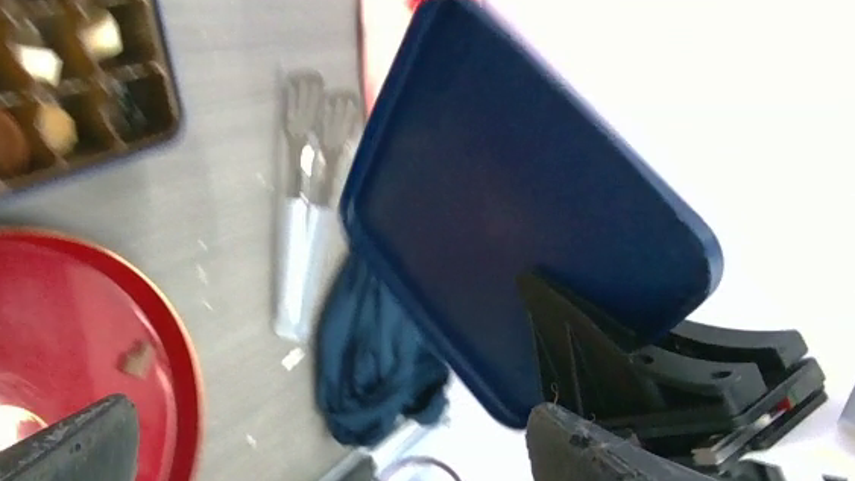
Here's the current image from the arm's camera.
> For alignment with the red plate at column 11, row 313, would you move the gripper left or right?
left
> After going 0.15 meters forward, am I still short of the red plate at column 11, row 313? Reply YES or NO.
YES
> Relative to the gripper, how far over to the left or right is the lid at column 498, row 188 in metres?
right: 0.080 meters
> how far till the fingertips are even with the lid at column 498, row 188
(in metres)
0.174 meters
